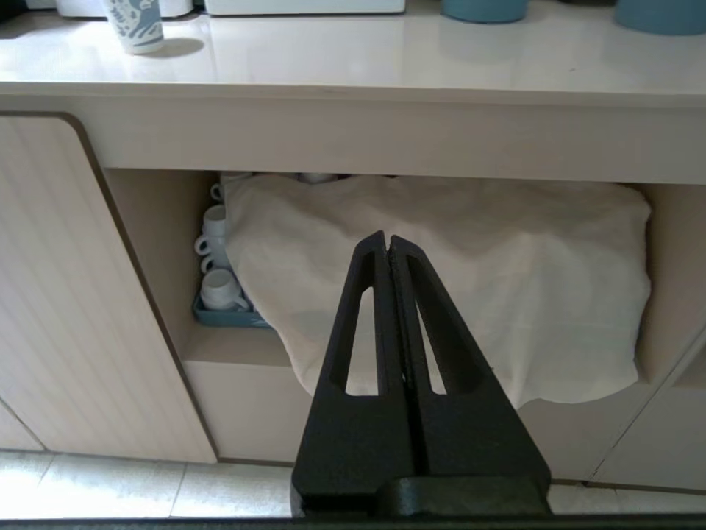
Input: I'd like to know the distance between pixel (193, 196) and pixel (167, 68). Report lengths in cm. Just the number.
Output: 35.4
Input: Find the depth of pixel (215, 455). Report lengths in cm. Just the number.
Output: 102.8
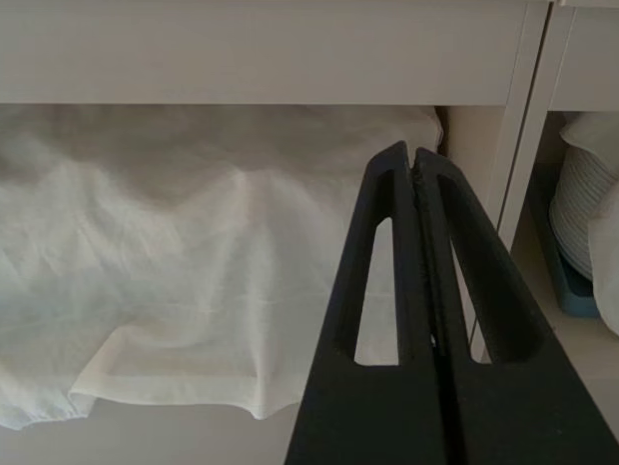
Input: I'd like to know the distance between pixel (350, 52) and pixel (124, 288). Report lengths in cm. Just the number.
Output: 45.3
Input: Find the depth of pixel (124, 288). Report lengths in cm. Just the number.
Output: 78.4
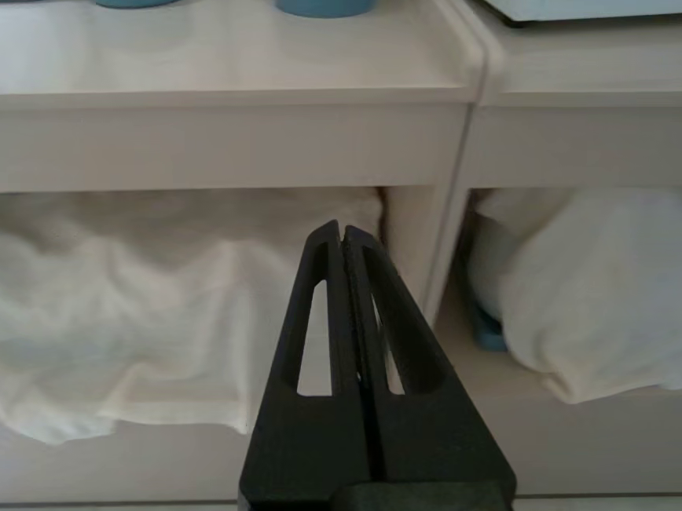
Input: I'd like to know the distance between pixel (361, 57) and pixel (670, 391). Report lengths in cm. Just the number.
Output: 72.2
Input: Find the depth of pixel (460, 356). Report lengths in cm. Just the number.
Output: 84.3
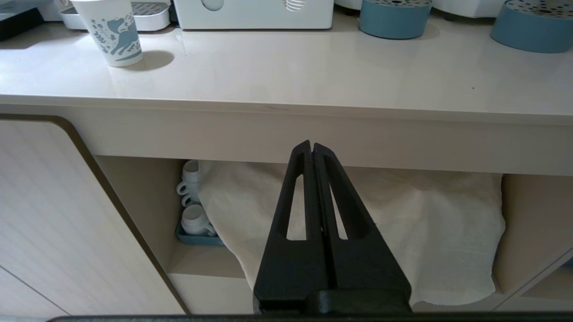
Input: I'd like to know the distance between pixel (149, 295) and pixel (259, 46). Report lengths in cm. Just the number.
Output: 68.9
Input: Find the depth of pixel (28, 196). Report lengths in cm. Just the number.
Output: 50.3
